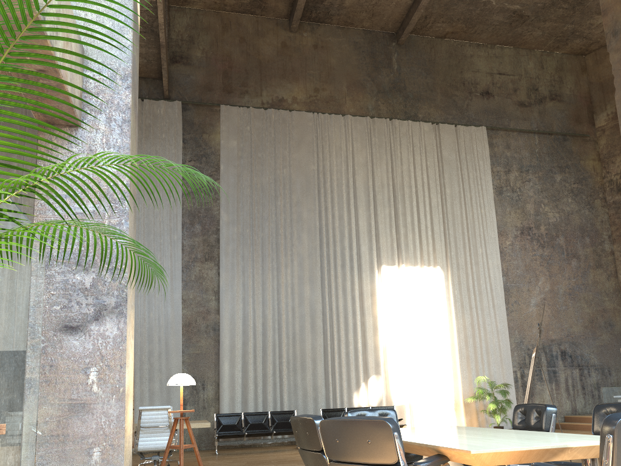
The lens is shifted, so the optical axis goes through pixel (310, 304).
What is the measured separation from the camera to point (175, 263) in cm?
1284

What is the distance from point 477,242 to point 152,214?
8671 millimetres

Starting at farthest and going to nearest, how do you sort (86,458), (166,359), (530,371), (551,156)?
1. (551,156)
2. (166,359)
3. (530,371)
4. (86,458)

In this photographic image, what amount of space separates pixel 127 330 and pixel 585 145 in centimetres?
1660

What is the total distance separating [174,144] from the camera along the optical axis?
13371 millimetres

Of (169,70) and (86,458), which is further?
(169,70)

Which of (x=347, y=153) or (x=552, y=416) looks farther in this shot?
(x=347, y=153)

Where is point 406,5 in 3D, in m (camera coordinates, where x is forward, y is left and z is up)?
(14.62, -2.62, 8.21)

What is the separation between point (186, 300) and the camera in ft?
42.3

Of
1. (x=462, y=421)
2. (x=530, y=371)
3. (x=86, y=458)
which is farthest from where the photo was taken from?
(x=462, y=421)

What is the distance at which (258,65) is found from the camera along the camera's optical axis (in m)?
14.5

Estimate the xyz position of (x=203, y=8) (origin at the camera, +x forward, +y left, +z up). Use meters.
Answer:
(14.41, 2.89, 8.01)

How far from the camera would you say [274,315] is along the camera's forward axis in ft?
43.2

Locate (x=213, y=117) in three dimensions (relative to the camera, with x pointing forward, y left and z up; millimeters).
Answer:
(13917, 2526, 4899)

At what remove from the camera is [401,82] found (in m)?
15.4

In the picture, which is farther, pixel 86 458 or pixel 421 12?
pixel 421 12

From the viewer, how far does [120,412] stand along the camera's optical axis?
4094mm

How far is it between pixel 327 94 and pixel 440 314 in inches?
268

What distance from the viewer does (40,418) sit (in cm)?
396

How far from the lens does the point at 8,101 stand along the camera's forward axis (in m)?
0.83

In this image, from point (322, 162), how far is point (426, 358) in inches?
230

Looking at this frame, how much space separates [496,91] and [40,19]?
51.0 feet

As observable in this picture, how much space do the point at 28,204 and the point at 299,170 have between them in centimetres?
655
